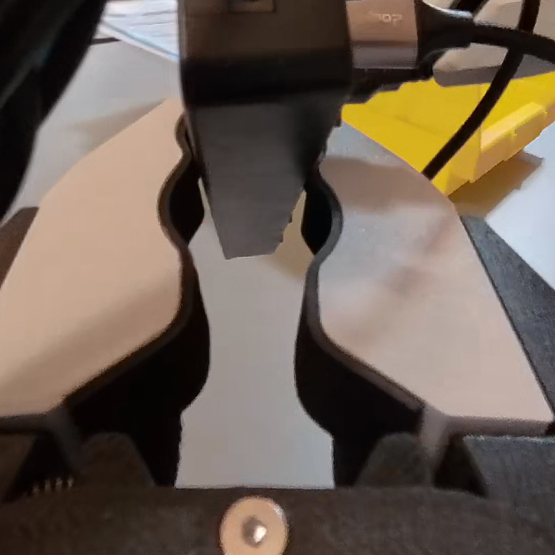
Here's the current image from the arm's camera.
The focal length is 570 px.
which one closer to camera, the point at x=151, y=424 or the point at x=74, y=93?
point at x=151, y=424
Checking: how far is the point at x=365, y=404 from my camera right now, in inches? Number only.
3.0
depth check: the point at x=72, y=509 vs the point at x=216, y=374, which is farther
point at x=216, y=374
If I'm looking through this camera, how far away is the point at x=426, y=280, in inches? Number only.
3.3
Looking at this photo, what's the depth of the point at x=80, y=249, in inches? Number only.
3.4
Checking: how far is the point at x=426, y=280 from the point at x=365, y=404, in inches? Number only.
0.8
